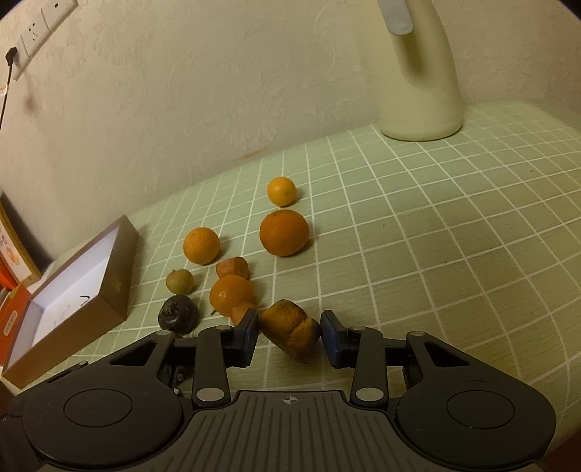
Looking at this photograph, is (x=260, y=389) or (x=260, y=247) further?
(x=260, y=247)

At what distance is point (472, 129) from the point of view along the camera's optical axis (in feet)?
0.958

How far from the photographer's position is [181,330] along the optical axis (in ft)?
0.691

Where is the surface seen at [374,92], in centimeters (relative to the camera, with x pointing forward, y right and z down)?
(30.7, 11.4, -21.1)

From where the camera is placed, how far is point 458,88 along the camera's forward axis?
0.262 meters

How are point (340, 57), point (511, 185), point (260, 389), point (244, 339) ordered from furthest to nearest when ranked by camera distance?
1. point (340, 57)
2. point (511, 185)
3. point (260, 389)
4. point (244, 339)

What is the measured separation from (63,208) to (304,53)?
677 mm

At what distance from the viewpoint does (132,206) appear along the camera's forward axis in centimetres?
53.2

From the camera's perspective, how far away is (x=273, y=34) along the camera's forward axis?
32.3 centimetres

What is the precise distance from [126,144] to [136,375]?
53.2 cm

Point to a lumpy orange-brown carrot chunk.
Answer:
(291,330)

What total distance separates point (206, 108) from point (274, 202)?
0.255 meters

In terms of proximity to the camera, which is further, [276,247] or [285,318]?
[276,247]

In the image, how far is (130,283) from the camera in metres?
0.313

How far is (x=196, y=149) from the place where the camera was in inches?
18.02

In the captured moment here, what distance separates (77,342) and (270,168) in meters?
0.366

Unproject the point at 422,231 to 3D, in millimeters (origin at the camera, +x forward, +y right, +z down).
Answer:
(202, 108, -15)

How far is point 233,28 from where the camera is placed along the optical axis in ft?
1.027
